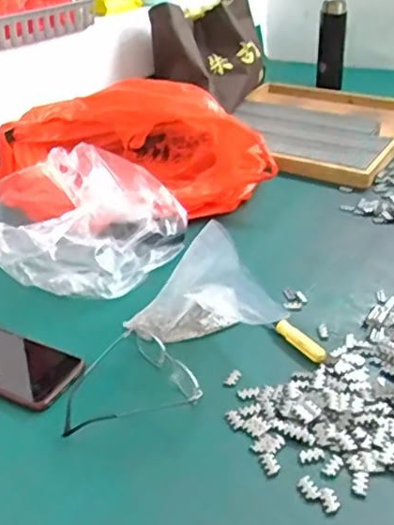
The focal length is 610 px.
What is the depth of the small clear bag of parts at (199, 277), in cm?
66.1
